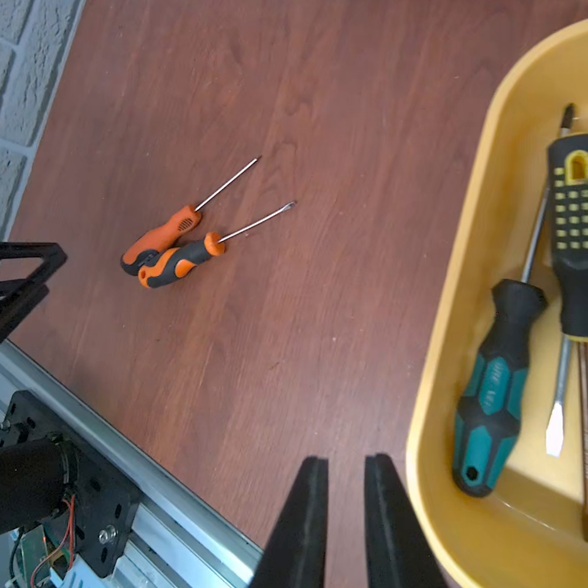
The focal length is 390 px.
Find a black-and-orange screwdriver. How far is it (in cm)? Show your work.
Position in the image: (166, 234)
Opposite edges: (123, 269), (260, 156)
Size in pixels = sqrt((260 - 123)^2 + (269 - 156)^2) = 178 px
Real size: about 15.8 cm
Depth = focal length * real size / size in pixels = 390 * 15.8 / 178 = 34.6 cm
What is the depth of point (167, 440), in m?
0.324
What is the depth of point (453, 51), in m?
0.274
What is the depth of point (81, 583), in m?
0.335
